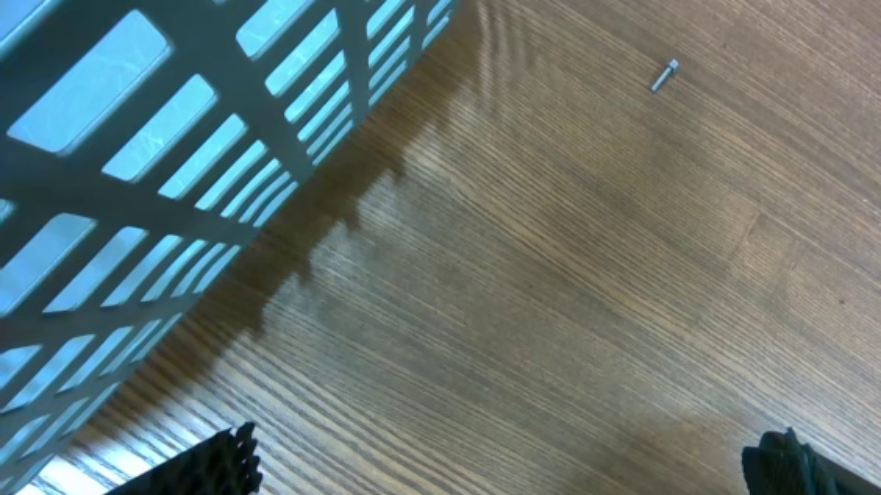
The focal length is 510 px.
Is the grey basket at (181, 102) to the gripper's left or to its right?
left
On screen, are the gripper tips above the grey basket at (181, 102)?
no
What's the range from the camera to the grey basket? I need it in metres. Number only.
0.099
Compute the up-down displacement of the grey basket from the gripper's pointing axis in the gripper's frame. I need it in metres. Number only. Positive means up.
+0.061
